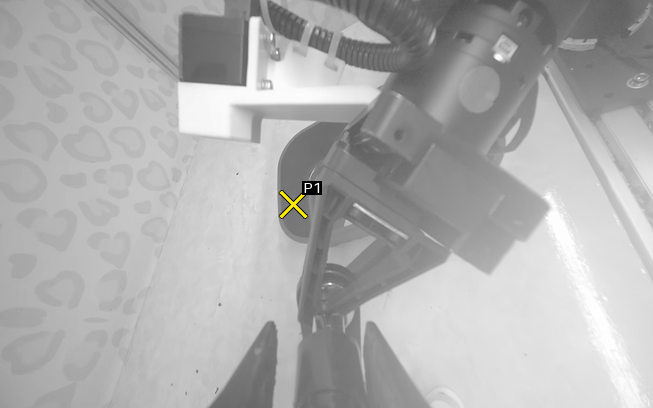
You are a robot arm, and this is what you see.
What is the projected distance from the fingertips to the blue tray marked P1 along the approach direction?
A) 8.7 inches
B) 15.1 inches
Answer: A
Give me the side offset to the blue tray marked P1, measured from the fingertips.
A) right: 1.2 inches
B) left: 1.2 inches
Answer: B
